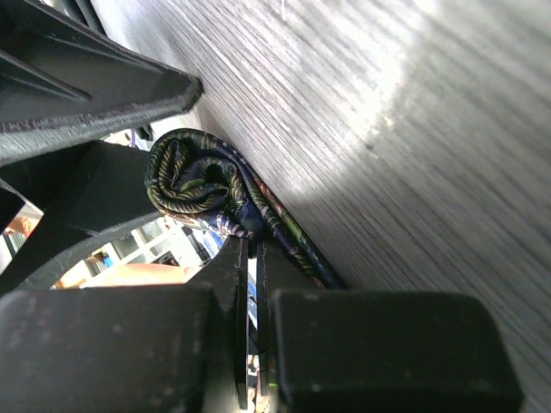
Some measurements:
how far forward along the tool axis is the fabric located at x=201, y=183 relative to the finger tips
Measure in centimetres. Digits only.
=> 0.6
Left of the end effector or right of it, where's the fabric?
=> left
